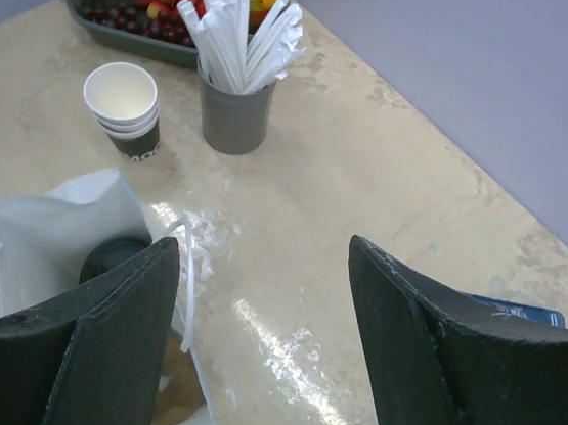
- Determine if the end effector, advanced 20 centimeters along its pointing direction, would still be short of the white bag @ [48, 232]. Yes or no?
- No.
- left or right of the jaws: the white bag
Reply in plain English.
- To bring the tool in line with the white bag, nudge it left.
